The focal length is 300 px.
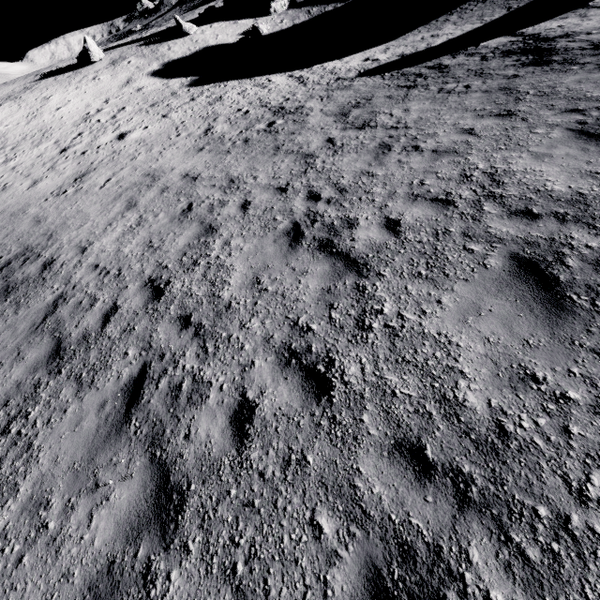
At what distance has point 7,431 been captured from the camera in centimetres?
474

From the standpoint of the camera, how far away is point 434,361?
11.4 feet

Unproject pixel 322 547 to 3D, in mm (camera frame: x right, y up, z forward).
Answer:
(202, -2184, 2643)

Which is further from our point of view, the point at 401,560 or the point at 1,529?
the point at 1,529

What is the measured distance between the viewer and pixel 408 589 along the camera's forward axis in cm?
231

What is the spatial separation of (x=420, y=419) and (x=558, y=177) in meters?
4.92

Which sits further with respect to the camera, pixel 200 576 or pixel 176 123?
pixel 176 123

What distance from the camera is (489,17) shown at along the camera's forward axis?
17188mm

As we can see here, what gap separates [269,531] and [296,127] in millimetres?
12741

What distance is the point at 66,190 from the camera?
12.4 meters

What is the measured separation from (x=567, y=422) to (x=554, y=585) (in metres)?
1.25

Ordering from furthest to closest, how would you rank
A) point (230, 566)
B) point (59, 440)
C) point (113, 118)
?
1. point (113, 118)
2. point (59, 440)
3. point (230, 566)

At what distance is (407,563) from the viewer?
241 cm

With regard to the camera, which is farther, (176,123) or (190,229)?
(176,123)

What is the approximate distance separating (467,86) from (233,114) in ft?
35.9

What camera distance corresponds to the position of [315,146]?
9.74 m

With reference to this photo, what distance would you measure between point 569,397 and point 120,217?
11.0 m

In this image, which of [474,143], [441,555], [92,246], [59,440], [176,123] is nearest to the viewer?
[441,555]

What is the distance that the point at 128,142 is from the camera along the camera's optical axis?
15484 millimetres

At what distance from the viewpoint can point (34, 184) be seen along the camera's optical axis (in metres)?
13.6

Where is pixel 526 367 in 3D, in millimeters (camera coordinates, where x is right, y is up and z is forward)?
(2360, -708, 3127)

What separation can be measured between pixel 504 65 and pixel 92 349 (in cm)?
1507

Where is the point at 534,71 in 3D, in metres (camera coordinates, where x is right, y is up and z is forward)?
(7.01, 6.82, 8.96)
